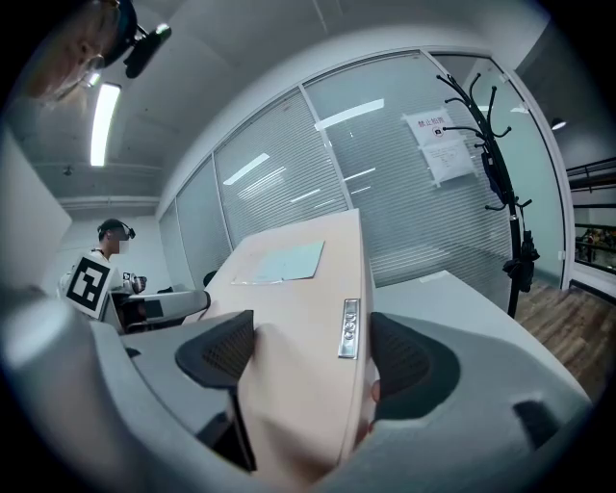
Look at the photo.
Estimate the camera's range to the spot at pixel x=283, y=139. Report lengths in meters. 0.947
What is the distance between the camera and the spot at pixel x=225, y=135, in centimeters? 112.3
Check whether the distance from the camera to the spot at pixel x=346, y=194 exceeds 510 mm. yes
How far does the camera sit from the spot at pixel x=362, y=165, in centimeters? 78.2
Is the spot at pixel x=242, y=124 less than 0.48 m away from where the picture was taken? no
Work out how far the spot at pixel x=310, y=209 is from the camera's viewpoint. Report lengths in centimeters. 94.0
